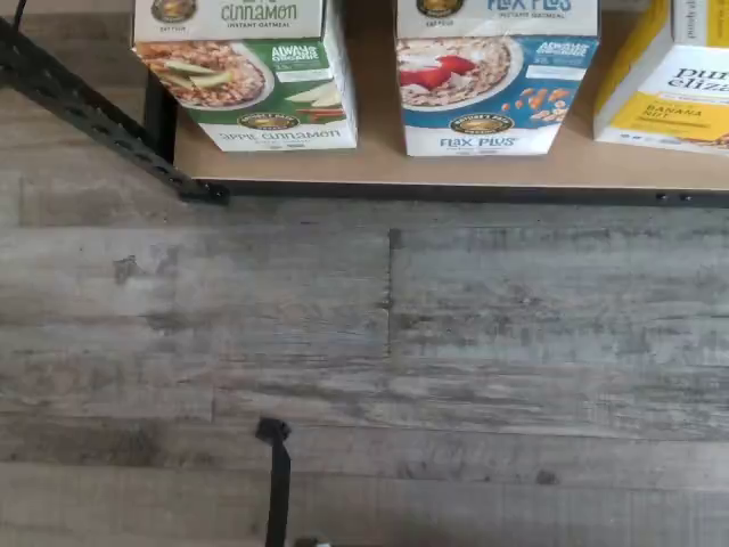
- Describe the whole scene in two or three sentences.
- Three food cartons stand on a brown shelf with a black metal frame: a green apple cinnamon one, a blue Flax Plus one and a yellow and white one that is partly cut off. Below the shelf is a gray wood-look floor. Dark parts of what looks like a gripper show at the bottom edge.
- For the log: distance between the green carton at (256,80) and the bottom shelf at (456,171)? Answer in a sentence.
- It's about 8.5 inches.
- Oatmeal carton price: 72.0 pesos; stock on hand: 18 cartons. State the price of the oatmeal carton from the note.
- 72.0 pesos
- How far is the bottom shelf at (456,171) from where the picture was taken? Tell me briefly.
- Close to 24.5 inches.
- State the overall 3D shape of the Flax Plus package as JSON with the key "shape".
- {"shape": "rectangular box"}
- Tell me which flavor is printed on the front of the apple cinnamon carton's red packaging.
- The carton that says apple cinnamon is green and white, not red.
